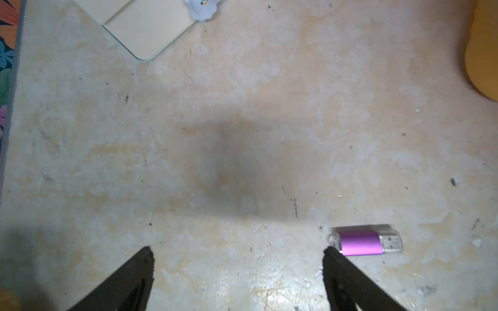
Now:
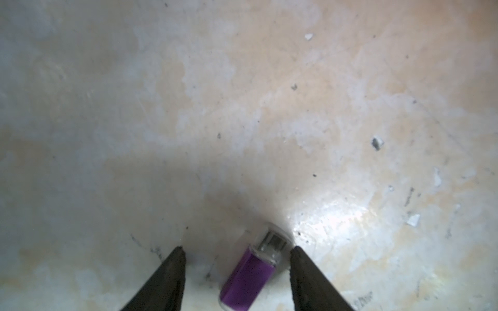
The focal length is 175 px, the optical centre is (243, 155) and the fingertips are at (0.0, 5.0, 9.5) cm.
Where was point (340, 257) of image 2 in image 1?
[416, 249]
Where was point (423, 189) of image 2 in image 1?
[486, 222]
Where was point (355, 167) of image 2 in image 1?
[437, 192]
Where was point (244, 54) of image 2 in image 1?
[377, 109]
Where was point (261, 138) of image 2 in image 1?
[376, 156]
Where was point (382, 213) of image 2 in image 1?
[453, 229]
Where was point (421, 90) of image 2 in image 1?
[490, 158]
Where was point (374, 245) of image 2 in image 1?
[444, 250]
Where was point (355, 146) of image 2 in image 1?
[438, 179]
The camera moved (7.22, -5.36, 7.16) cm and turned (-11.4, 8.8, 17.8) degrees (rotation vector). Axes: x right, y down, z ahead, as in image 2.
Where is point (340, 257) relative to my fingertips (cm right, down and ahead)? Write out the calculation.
Same point in image 1: (416, 249)
Lens distortion: small
Without the rotation = (416, 249) rotated by (11.4, -8.8, -17.8) degrees = (375, 157)
Parallax in y = 157 − 257 = -100 px
Pixels from centre = 157 − 155 = 2 px
Depth = (focal length × move down − pixels from centre × move ahead) / parallax = (175 × (-5.36) − 2 × 7.16) / (-100) = (-938 − 14.32) / (-100) = -952.32 / (-100) = 9.5 cm
Right of the camera ≈ 5.3 cm
Down from the camera ≈ 5.2 cm
From the fingertips = (right, down, depth) − fingertips = (5.3, 5.2, 9.5) − (0.0, 5.0, 9.5) = (5.3, 0.2, 0.0) cm
Between the fingers? no
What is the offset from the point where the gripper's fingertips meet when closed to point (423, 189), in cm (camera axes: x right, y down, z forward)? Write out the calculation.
Same point in image 1: (486, 222)
Lens distortion: small
Without the rotation = (486, 222) rotated by (11.4, -8.8, -17.8) degrees = (421, 118)
Parallax in y = 118 − 189 = -71 px
Pixels from centre = 118 − 155 = -37 px
Depth = (focal length × move down − pixels from centre × move ahead) / parallax = (175 × (-5.36) − (-37) × 7.16) / (-71) = (-938 − (-264.92)) / (-71) = -673.08 / (-71) = 9.5 cm
Right of the camera ≈ 9.8 cm
Down from the camera ≈ 1.7 cm
From the fingertips = (right, down, depth) − fingertips = (9.8, 1.7, 9.5) − (0.0, 5.0, 9.5) = (9.8, -3.3, 0.0) cm
Between the fingers? no
